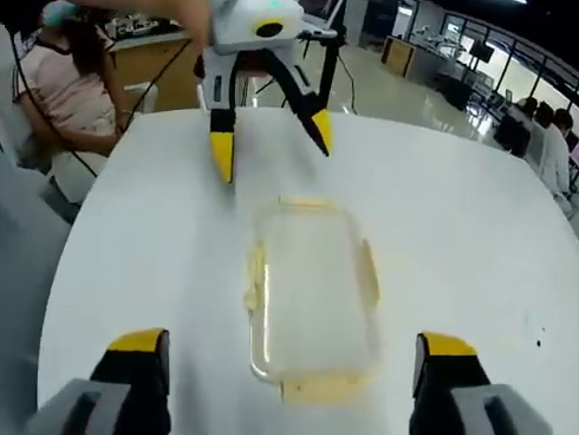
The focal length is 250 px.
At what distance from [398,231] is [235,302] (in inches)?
7.81

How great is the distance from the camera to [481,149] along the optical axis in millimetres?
522

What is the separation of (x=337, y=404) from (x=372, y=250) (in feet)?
0.521

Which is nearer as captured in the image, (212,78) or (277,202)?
(212,78)

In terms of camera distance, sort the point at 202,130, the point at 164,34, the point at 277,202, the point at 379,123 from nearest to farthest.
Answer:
the point at 277,202 < the point at 202,130 < the point at 379,123 < the point at 164,34

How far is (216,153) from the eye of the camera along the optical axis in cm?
22.2

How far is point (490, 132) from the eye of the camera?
2.980 meters

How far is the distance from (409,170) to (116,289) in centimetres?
42.0

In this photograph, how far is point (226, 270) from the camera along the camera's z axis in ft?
0.709

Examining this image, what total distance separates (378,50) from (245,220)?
240.70 inches

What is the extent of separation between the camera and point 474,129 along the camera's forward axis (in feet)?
9.287

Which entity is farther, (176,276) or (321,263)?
(321,263)

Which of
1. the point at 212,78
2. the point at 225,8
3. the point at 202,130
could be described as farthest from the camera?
the point at 202,130

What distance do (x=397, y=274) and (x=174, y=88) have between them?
1782 mm

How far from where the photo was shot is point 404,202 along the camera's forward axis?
309 millimetres

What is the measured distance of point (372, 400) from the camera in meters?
0.153

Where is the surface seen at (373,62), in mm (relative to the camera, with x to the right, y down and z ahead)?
(1760, -3237, 4222)

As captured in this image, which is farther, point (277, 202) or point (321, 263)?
point (277, 202)

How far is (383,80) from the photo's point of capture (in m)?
3.301

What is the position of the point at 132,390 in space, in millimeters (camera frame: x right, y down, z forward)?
(-48, 53, 51)

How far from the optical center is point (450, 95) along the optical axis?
3395 mm

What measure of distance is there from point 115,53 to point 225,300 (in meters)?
1.927

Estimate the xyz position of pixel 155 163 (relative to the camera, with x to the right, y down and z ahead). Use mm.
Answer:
(-183, -73, 299)
